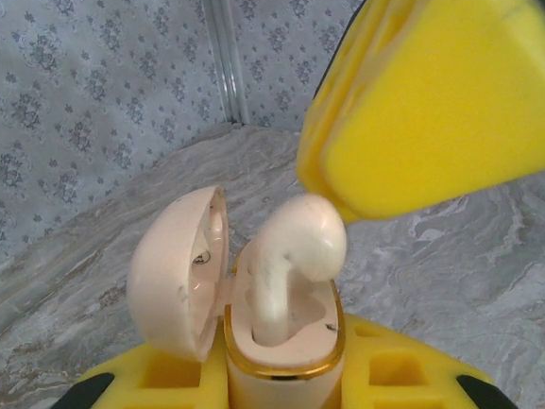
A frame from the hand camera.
Determine whether point (464, 353) or point (287, 237) is closer to the camera.
Point (287, 237)
Estimate the distance that separates point (287, 237) and point (225, 68). Give it in meters.
0.839 m
what depth is point (223, 59) at
Give it in meters.
0.823 m
Distance of point (209, 362) from the lens? Give it in meters.
0.065 m
Find the distance between point (255, 90) and the camera. Give it in meters.
0.850 m
Find the depth of point (225, 68). Give it in meters.
0.832 m
